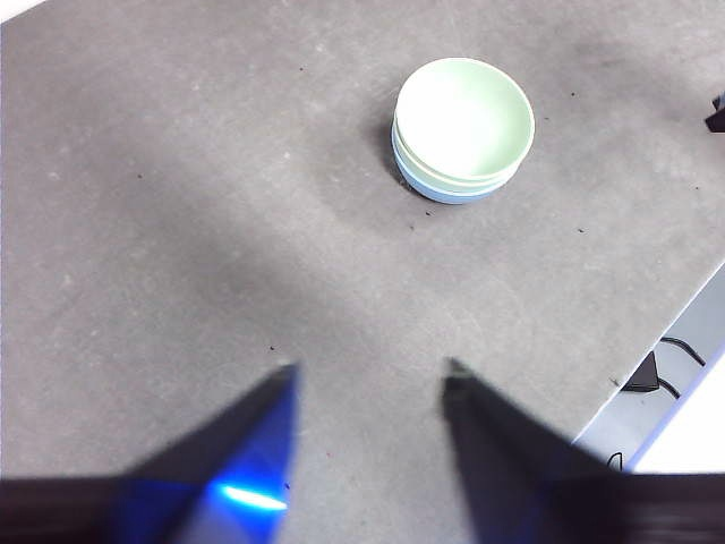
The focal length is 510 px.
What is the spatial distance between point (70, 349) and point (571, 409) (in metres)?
0.473

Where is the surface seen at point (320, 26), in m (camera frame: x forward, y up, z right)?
(0.657, 0.313, -0.065)

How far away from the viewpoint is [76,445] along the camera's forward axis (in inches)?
17.76

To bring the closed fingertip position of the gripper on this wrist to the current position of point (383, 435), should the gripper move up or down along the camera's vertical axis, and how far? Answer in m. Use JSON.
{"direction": "down", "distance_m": 0.122}

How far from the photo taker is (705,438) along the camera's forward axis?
0.483 metres

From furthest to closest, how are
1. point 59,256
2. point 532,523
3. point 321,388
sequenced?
1. point 59,256
2. point 321,388
3. point 532,523

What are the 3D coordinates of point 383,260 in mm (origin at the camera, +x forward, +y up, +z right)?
(537, 13, 13)

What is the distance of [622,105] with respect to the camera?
63.8 centimetres

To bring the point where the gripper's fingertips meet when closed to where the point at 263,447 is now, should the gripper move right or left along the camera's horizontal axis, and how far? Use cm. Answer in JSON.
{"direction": "left", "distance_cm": 2.1}

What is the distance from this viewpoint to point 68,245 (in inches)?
20.58

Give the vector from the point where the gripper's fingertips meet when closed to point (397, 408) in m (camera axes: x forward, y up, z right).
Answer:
(0.346, -0.100, 0.024)

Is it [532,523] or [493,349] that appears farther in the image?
[493,349]

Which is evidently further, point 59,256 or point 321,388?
point 59,256

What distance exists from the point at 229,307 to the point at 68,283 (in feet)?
0.521

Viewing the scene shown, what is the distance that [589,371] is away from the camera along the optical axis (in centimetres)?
50.5

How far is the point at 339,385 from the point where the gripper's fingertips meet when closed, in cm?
36.1

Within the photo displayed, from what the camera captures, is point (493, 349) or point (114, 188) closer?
point (493, 349)

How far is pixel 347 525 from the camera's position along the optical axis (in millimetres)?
440

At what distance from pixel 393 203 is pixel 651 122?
342 millimetres

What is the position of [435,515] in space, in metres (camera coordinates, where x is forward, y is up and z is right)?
(0.447, -0.210, 0.056)

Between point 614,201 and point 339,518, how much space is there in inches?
17.45

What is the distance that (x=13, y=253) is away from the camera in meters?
0.516

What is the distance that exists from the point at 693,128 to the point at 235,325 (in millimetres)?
588

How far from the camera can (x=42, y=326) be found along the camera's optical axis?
0.490m

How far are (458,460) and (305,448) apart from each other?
371 mm

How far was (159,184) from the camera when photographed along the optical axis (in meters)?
0.555

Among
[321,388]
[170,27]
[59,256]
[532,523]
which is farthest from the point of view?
[170,27]
